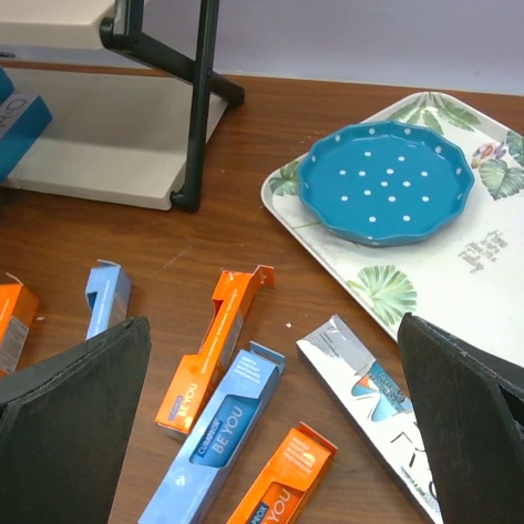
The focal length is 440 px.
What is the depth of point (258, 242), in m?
0.502
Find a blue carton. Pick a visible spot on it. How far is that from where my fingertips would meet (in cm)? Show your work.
Where the fingertips would meet: pixel (272, 325), depth ≈ 14.9 cm
Blue carton: pixel (185, 495), depth ≈ 32.9 cm
Forward = object depth − fingertip depth = 32.9 − 14.9 = 18.0 cm
Right of the fingertips ≈ -6.8 cm
Down from the fingertips ≈ 15.2 cm
Straight-line distance = √(forward² + right² + down²) = √(18.0² + (-6.8)² + 15.2²) = 24.5 cm
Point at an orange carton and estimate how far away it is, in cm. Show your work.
Position in the image: (271, 506)
Edge pixels: (259, 474), (304, 505)
Size in pixels = √((304 − 259)² + (505 − 474)²) = 55 px
Real size ≈ 4.2 cm
Depth = focal length × real size ÷ size in pixels = 440 × 4.2 ÷ 55 = 33.6 cm
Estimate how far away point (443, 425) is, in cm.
11.0
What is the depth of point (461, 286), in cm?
43.3
